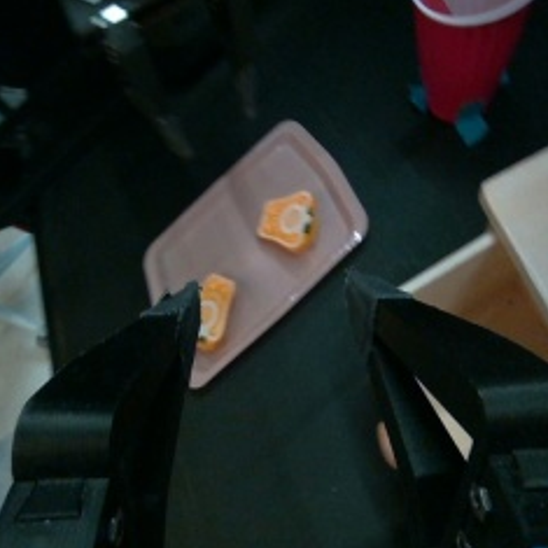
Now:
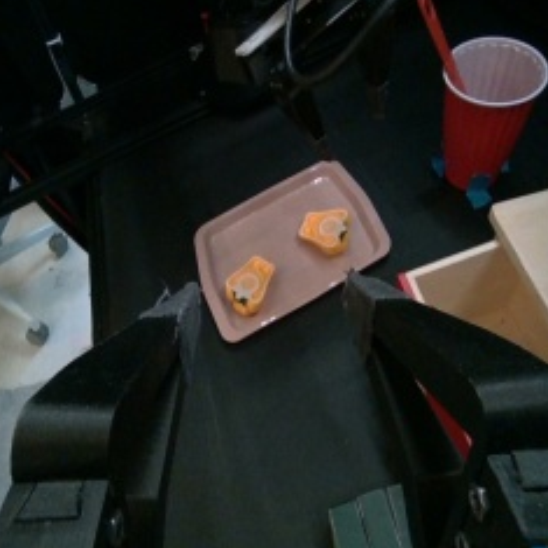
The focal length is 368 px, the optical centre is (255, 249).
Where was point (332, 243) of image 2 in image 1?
[296, 242]
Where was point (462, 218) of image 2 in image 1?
[453, 163]
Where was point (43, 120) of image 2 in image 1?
out of view
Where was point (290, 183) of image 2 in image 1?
[244, 164]
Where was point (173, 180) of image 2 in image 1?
[119, 188]
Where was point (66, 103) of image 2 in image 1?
out of view
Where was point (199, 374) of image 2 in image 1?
hidden
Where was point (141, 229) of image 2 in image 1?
[90, 260]
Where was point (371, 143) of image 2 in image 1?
[337, 83]
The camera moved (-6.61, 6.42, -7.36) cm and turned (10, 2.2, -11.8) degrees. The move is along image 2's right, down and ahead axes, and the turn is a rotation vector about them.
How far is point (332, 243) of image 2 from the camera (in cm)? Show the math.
Same point in image 1: (296, 242)
Lens distortion: small
With the camera's turn undone = (296, 242) rotated by (-10, -2.2, 11.8) degrees = (276, 313)
Parallax in y = 313 − 243 = 70 px
Pixels from centre = 313 − 249 = 64 px
Depth = (focal length × move down − pixels from centre × move ahead) / parallax = (368 × 6.42 − 64 × (-7.36)) / 70 = (2362.56 − (-471.04)) / 70 = 2833.6 / 70 = 40.5 cm
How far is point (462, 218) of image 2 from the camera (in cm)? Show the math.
Same point in image 1: (453, 163)
Lens distortion: small, but non-square pixels can throw off triangulation
Depth by eye ≈ 42.1 cm
